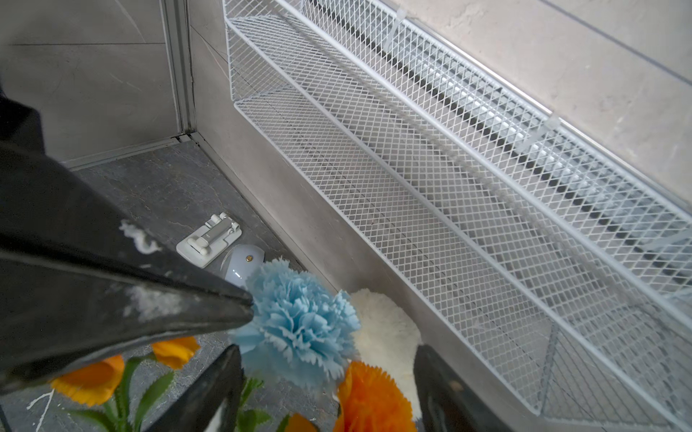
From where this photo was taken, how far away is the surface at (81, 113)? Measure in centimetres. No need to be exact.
49 cm

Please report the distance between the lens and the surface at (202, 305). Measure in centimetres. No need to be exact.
9 cm

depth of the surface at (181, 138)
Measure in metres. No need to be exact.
0.62 m

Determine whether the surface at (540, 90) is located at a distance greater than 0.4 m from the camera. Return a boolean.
false

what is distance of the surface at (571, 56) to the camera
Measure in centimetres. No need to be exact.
18 cm

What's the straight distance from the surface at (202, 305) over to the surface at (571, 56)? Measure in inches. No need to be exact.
11 in

